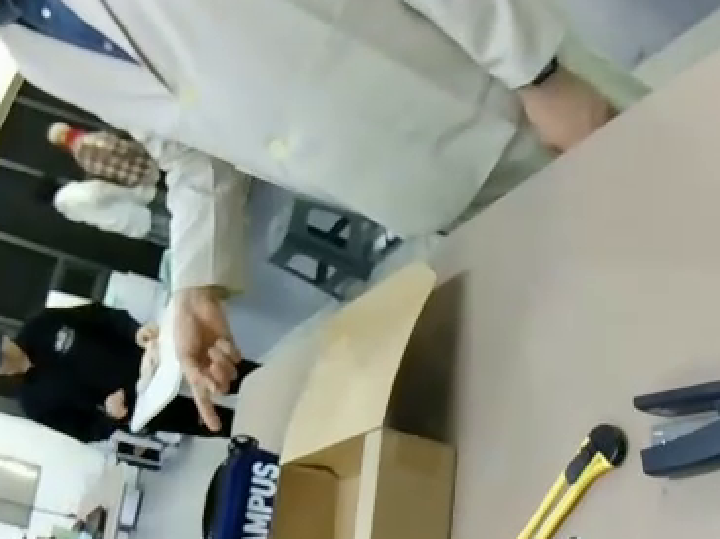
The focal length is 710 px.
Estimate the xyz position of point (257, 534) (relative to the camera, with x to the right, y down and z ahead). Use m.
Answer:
(-0.145, 0.371, 0.952)

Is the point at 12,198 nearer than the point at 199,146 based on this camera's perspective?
No

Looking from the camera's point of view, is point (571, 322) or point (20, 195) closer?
point (571, 322)

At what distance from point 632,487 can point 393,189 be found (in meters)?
0.503

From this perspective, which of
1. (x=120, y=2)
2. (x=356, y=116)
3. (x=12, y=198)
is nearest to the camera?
(x=120, y=2)

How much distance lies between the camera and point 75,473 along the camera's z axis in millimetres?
5692

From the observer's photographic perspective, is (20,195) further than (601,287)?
Yes

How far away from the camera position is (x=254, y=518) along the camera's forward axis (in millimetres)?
962

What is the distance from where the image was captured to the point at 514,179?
0.860 metres

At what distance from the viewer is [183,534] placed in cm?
416.7

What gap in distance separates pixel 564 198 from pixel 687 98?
0.158 metres

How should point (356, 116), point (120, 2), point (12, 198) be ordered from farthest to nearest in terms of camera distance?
point (12, 198) → point (356, 116) → point (120, 2)

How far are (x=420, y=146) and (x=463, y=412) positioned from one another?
31.4 cm

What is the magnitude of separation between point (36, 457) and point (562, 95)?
597.7 cm

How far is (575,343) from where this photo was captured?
57.1 centimetres

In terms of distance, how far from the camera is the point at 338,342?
860mm

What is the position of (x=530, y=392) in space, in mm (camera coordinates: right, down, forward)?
(149, 105, 603)

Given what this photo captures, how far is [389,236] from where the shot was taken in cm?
318.3

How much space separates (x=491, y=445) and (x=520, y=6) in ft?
1.435

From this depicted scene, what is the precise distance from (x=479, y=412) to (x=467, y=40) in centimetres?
37.2

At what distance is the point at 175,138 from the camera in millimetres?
881

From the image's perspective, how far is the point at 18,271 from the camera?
19.985 ft

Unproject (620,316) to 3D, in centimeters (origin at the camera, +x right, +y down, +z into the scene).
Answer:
(20.4, 3.3, 53.4)
